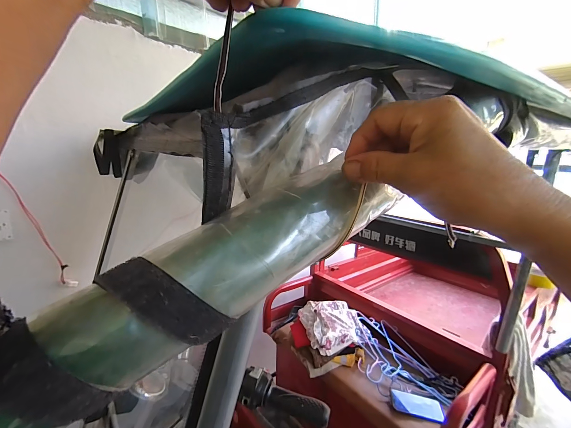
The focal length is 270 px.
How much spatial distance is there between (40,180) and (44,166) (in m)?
0.045

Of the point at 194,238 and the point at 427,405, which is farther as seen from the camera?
the point at 427,405

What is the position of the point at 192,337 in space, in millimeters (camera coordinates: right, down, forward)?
(-53, 71, 154)

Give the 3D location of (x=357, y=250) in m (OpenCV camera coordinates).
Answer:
(0.488, 0.248, 1.822)

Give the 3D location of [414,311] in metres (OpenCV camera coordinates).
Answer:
(0.865, 0.651, 1.808)

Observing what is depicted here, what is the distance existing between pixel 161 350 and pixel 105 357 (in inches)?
1.02

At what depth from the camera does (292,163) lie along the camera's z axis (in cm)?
24.2

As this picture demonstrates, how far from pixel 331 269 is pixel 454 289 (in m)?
1.165

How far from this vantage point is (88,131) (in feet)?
3.115

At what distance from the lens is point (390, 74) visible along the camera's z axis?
0.903 ft

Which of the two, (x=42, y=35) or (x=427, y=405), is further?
(x=427, y=405)

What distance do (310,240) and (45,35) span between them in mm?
165

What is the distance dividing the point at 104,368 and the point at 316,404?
18.35 inches

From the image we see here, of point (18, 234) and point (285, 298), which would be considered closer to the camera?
point (18, 234)

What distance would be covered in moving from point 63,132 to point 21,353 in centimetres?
103.1

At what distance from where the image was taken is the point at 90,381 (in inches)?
5.34

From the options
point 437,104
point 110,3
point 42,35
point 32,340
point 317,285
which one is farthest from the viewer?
point 317,285

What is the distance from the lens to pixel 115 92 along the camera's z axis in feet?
3.200

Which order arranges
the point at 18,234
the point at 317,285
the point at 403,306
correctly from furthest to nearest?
the point at 403,306
the point at 317,285
the point at 18,234

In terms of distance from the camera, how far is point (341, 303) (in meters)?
1.253

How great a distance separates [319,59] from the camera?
231mm

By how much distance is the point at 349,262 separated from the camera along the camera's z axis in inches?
70.98

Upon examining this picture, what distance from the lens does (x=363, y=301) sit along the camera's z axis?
1.426 meters
